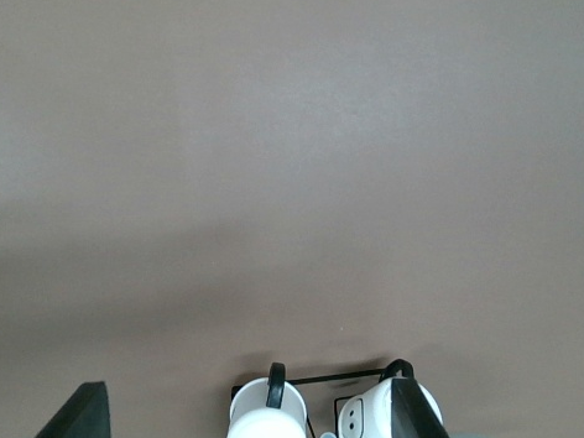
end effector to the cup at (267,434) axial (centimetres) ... 32.1
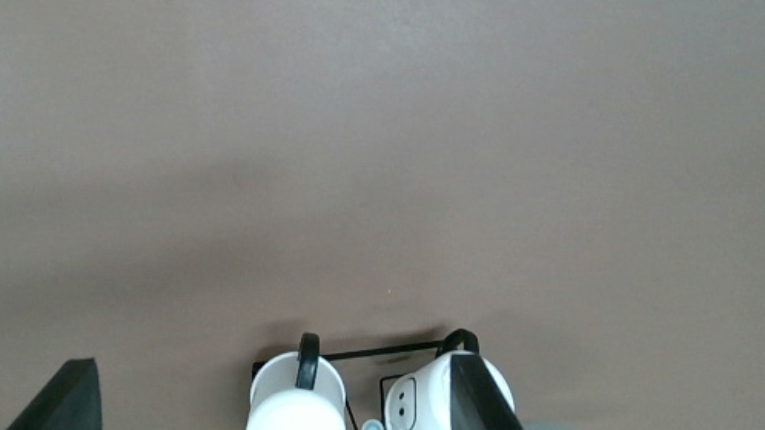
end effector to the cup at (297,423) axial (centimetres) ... 32.1
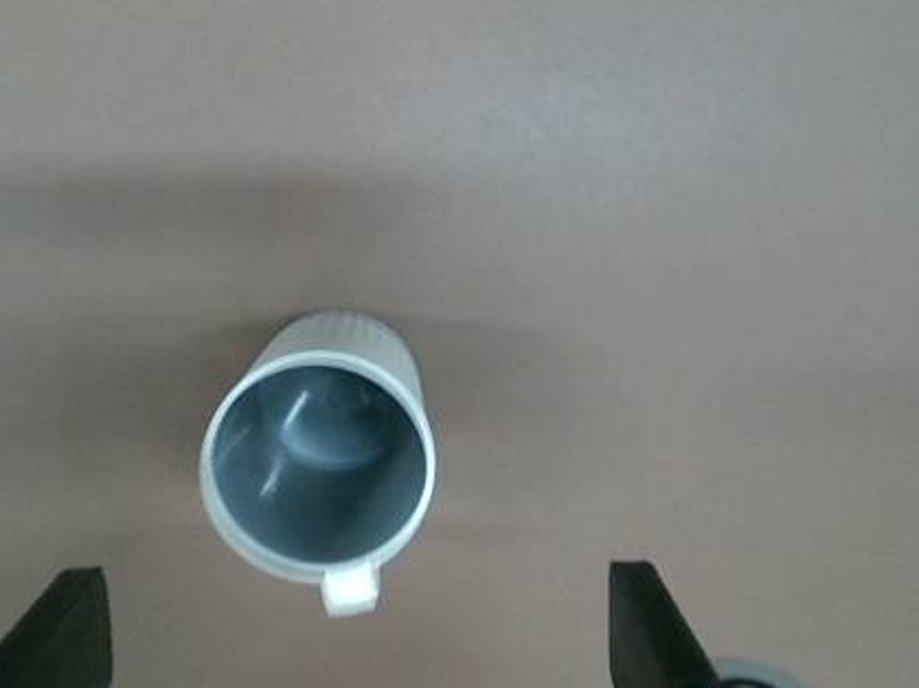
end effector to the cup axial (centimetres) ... 21.7
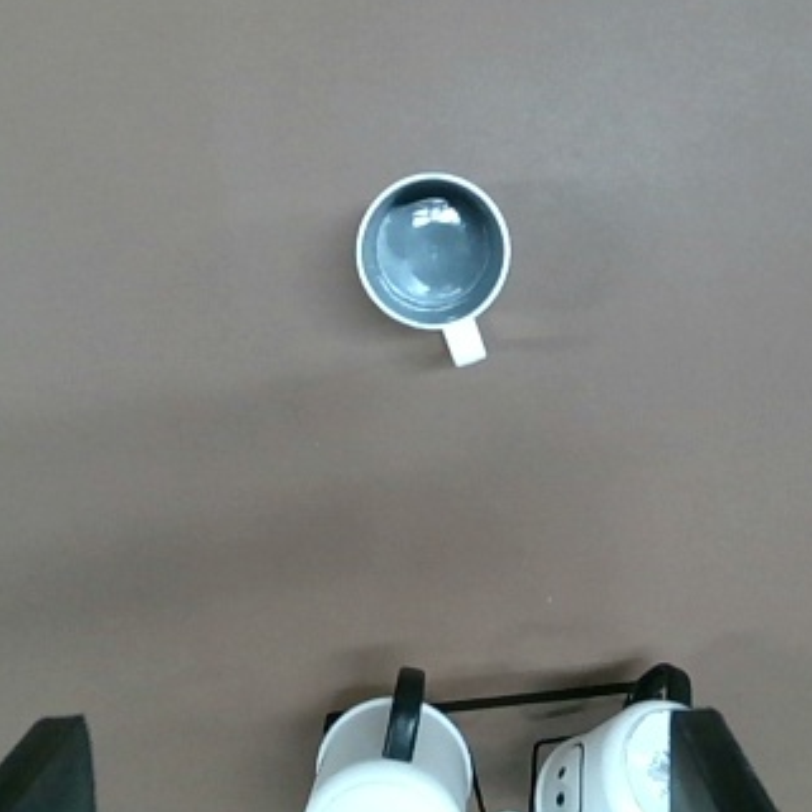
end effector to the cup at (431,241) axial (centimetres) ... 42.6
